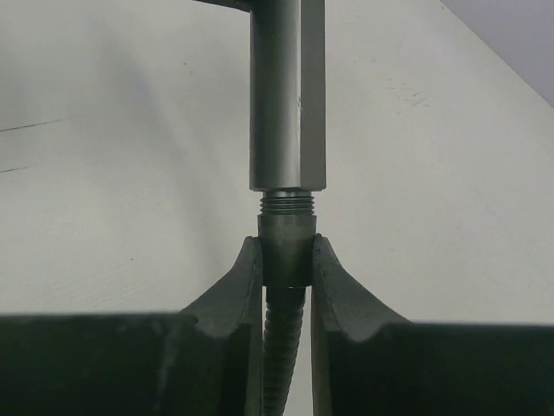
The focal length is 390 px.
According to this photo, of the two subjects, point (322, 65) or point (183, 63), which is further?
point (183, 63)

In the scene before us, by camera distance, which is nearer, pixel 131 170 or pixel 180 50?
pixel 131 170

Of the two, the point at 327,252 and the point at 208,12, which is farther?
the point at 208,12

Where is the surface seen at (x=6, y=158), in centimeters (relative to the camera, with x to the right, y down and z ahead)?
(-20.4, -3.8, 30.2)

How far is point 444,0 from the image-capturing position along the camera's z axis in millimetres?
665

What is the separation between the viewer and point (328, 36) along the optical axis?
0.51 metres

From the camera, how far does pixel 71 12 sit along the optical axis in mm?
408

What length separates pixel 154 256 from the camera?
287 millimetres

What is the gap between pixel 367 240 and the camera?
1.115ft

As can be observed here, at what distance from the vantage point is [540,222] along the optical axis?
0.41 m

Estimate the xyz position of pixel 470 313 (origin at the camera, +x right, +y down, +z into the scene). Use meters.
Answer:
(0.164, 0.090, 0.324)

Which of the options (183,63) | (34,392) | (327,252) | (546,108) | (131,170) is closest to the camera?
(34,392)

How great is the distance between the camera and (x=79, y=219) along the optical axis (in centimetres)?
28.9

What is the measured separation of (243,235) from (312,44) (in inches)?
7.77

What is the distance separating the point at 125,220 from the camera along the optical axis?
297 mm

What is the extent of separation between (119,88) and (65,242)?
16.2cm

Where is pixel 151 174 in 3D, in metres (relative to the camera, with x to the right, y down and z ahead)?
(-0.103, -0.028, 0.324)

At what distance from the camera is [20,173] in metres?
0.30

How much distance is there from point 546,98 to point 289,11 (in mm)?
599

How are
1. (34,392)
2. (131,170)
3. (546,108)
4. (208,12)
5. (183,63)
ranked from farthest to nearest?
(546,108) → (208,12) → (183,63) → (131,170) → (34,392)

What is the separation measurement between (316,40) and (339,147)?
0.26 meters

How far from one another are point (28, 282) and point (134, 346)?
0.27 m

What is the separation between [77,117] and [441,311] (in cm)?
34.8
